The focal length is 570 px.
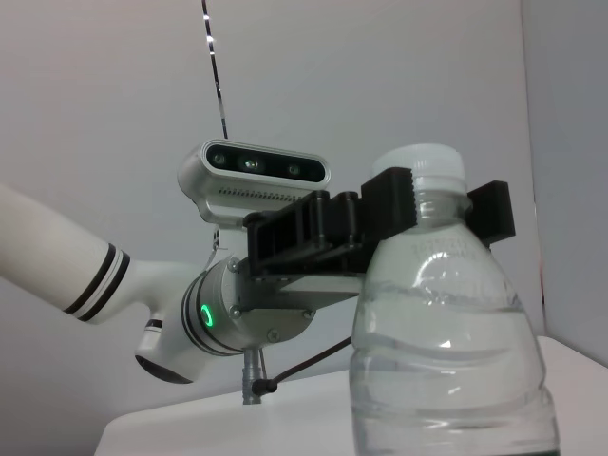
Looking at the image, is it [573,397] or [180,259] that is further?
[180,259]

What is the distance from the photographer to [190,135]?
0.706m

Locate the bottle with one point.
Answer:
(447, 351)

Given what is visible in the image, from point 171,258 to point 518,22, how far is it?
536 millimetres

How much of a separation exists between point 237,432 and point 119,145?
1.188 ft

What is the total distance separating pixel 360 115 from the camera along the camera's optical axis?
2.419 feet

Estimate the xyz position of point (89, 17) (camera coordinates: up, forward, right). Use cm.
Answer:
(24.3, 66.5, -25.3)

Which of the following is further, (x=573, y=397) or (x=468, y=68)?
(x=468, y=68)

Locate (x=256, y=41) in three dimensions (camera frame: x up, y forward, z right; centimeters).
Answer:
(22.9, 70.2, -6.5)

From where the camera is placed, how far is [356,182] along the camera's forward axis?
29.62 inches

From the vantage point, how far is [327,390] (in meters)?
0.725

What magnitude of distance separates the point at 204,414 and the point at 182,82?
404 millimetres

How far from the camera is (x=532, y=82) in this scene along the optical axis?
2.447 feet

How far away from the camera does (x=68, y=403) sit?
723 millimetres

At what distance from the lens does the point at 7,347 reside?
0.696 m

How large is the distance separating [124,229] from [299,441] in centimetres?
32.6

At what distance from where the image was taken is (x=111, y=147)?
69.1cm
